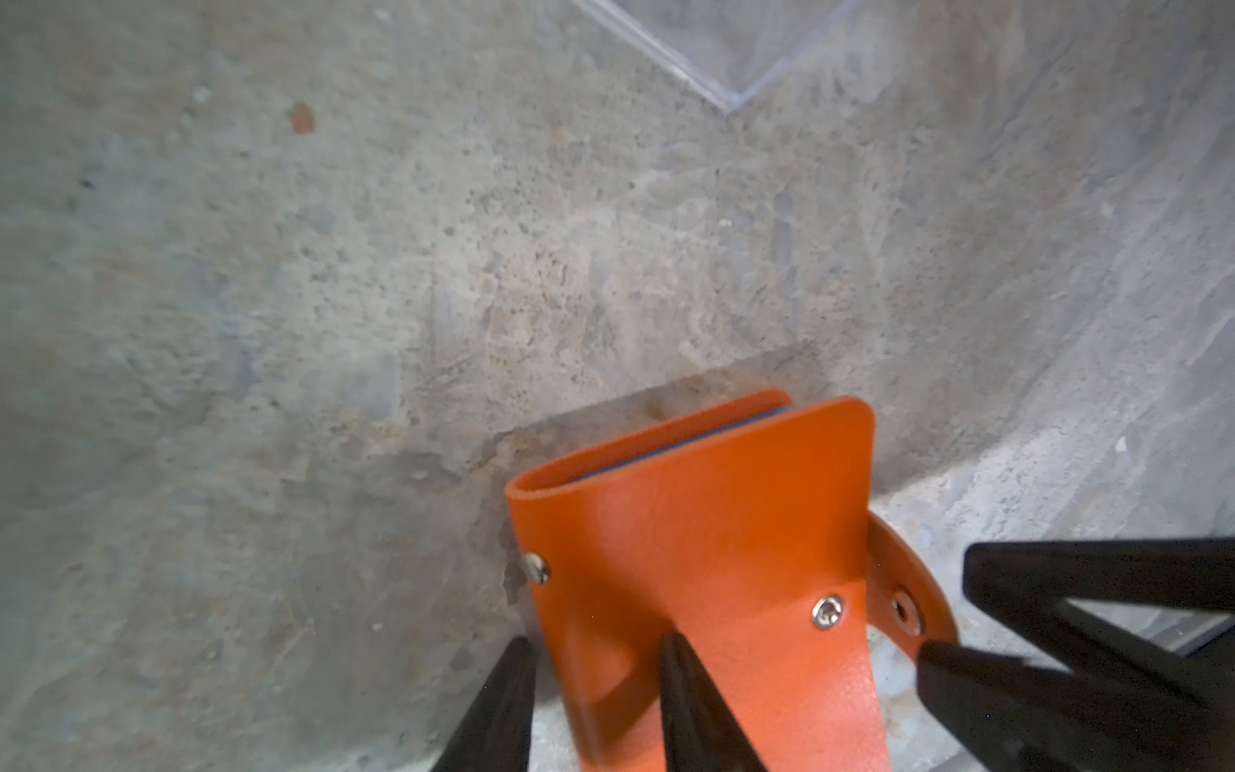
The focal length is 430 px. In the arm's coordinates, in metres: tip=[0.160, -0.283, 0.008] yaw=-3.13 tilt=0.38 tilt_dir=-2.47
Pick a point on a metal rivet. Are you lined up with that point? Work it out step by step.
Metal rivet: at (825, 615)
Spot straight below the gripper: (591, 660)
Error right in the image ≈ 0.057 m
Error up in the image ≈ 0.002 m
Image right, in the arm's axes = (cos(yaw), sin(yaw)) = (cos(-3.13), sin(-3.13)) = (-1.000, -0.012)
Image up, in the arm's axes = (-sin(yaw), cos(yaw)) = (0.012, -1.000)
Move = error right * image right + error up * image up = 0.057 * (-1.000, -0.012) + 0.002 * (0.012, -1.000) = (-0.057, -0.003) m
Goal = tip + move = (0.160, -0.283) + (-0.057, -0.003) = (0.103, -0.286) m
Length of the move = sqrt((-0.057)^2 + (-0.003)^2) = 0.057 m
Lined up (within 0.02 m)? 0.057 >= 0.02, so no
